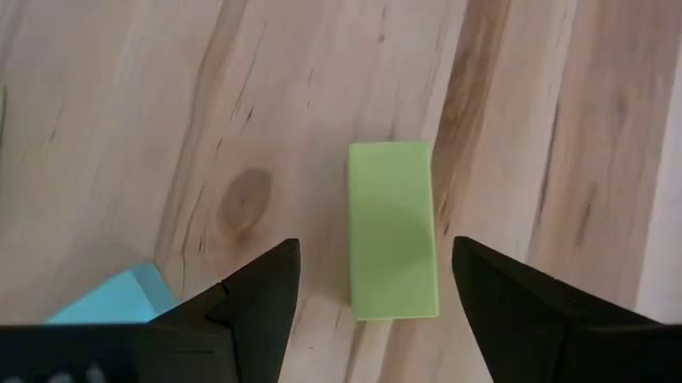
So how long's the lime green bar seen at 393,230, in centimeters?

About 6.2 cm, I think.

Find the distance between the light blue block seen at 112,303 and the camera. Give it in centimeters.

Its depth is about 11.6 cm.

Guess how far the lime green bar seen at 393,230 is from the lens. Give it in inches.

Estimated at 4.7 in.

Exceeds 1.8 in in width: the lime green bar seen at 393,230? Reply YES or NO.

NO

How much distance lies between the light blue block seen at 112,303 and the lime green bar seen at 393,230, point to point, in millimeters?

approx 99 mm

